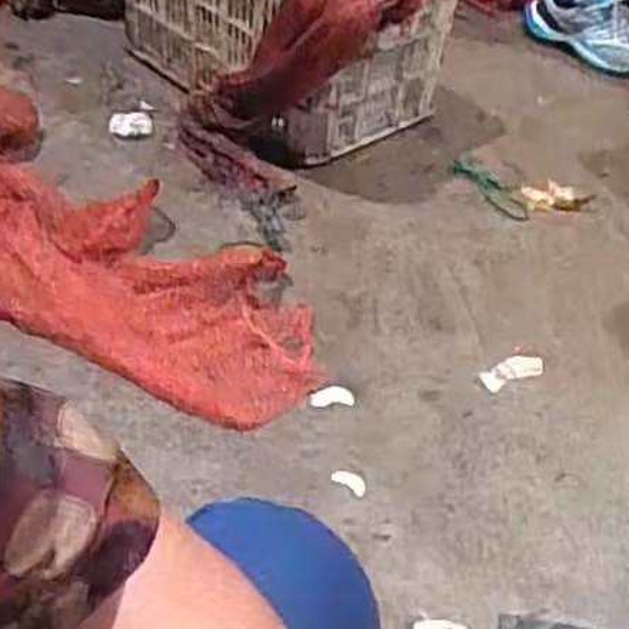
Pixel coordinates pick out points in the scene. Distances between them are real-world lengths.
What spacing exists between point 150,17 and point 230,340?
72.4 centimetres

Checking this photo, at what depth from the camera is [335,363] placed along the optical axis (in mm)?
1147

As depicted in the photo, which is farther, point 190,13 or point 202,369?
point 190,13

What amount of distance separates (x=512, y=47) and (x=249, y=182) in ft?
2.328

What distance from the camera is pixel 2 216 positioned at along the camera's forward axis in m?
1.254

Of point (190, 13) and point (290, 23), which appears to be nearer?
point (290, 23)

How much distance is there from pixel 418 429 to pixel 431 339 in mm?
156

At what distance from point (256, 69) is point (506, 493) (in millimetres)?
758

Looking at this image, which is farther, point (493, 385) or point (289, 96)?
point (289, 96)

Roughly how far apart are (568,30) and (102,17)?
0.899m

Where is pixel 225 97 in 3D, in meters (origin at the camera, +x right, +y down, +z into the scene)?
(-0.142, -0.346, 1.492)

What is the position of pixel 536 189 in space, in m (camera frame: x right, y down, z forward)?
(0.353, -0.199, 1.455)

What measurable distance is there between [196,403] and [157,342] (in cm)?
10.2

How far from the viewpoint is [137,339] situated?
1131mm

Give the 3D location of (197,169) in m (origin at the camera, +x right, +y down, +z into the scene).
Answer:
(-0.178, -0.223, 1.440)

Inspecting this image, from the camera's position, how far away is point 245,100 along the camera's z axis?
1480mm

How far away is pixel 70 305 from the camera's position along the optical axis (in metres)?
1.178

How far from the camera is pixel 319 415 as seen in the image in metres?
1.086

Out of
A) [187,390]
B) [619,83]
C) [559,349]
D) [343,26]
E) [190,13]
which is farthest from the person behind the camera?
[619,83]

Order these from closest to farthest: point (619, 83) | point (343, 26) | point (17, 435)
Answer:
point (17, 435)
point (343, 26)
point (619, 83)

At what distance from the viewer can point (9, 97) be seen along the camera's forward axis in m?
1.398

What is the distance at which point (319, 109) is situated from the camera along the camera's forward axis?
1448 millimetres

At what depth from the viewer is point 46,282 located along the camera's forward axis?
120.9cm
